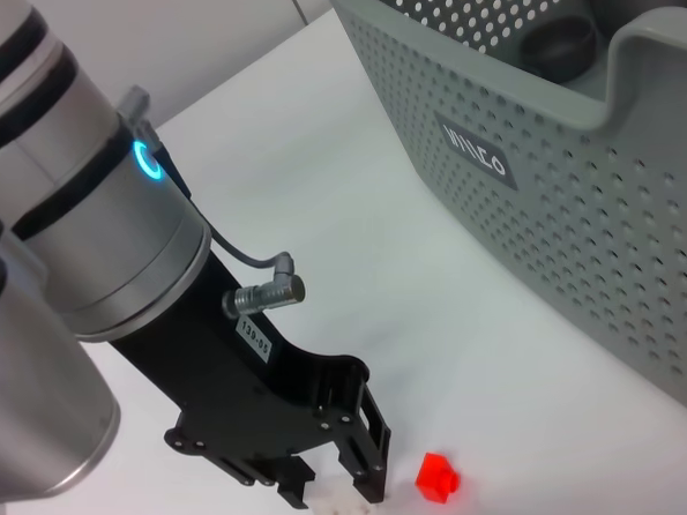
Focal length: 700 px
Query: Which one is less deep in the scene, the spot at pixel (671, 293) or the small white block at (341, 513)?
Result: The spot at pixel (671, 293).
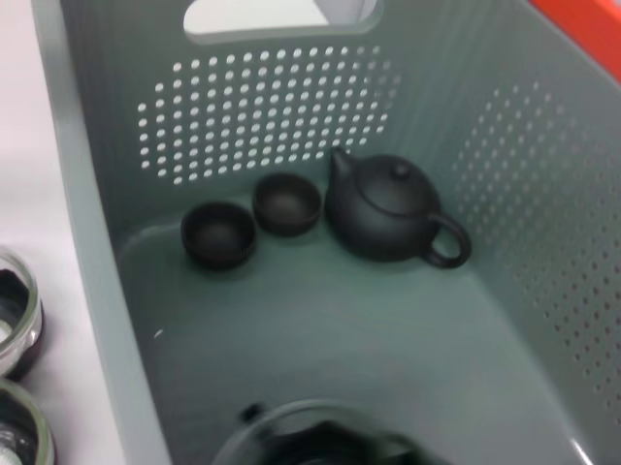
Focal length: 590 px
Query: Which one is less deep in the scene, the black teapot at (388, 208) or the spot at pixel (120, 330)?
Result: The spot at pixel (120, 330).
